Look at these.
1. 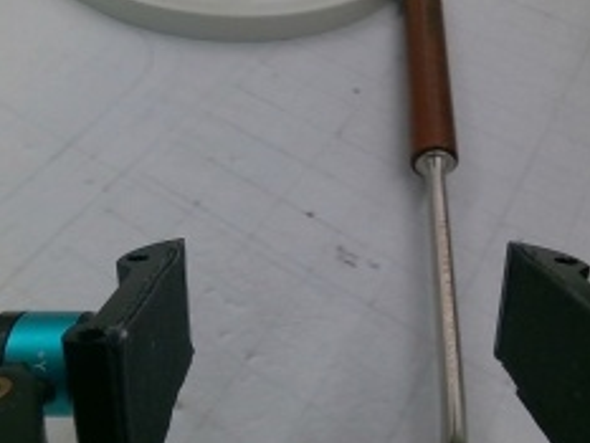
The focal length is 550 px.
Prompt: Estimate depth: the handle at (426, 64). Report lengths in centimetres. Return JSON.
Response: {"result_cm": 22.7}

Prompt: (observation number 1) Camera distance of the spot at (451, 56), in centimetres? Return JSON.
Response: {"result_cm": 25.8}

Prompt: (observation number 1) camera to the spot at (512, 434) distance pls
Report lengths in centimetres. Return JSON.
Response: {"result_cm": 15.7}

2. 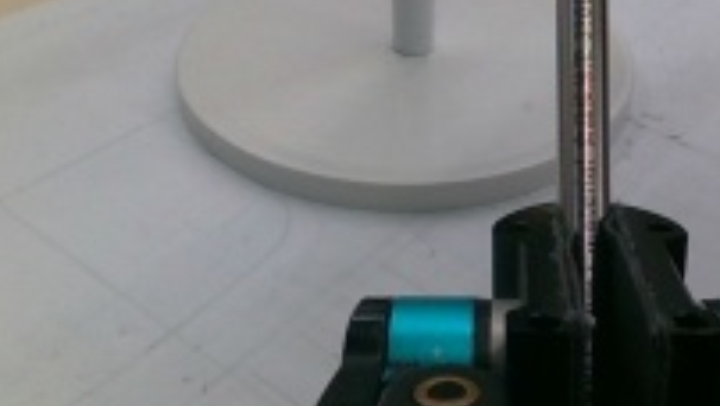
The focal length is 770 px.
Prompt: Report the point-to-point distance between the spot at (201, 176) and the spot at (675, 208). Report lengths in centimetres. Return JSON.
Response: {"result_cm": 18.6}

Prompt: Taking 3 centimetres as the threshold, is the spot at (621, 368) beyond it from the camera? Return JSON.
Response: {"result": true}

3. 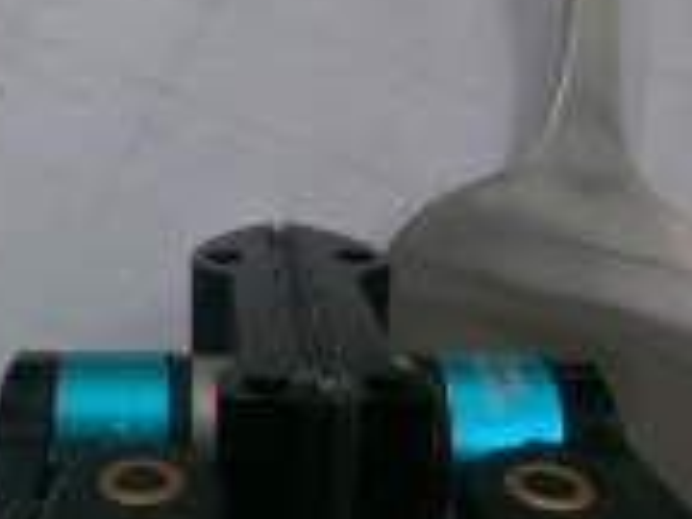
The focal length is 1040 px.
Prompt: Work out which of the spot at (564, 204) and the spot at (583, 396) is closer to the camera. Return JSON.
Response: {"result": "spot at (583, 396)"}

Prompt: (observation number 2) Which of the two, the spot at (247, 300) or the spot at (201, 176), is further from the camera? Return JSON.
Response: {"result": "spot at (201, 176)"}

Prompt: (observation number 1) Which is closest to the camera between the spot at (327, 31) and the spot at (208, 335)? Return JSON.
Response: {"result": "spot at (208, 335)"}

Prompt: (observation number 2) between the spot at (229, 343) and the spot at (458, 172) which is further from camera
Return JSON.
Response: {"result": "spot at (458, 172)"}

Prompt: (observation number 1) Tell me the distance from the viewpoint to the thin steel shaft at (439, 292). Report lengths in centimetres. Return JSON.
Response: {"result_cm": 18.1}

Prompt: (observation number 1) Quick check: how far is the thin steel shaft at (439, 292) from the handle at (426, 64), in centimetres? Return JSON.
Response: {"result_cm": 9.9}

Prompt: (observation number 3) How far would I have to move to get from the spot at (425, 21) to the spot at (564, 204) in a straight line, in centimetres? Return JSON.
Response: {"result_cm": 3.7}

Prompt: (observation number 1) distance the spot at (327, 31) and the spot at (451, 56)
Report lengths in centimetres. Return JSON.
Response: {"result_cm": 5.9}

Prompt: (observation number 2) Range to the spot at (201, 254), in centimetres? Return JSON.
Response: {"result_cm": 28.3}

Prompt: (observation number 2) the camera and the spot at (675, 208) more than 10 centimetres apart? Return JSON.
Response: {"result": true}

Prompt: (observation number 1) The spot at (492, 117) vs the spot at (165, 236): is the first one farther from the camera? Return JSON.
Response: {"result": true}

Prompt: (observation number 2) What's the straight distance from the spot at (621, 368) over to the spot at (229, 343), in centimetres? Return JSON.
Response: {"result_cm": 18.9}

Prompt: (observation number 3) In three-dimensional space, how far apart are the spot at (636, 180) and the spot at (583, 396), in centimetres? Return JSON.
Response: {"result_cm": 7.5}

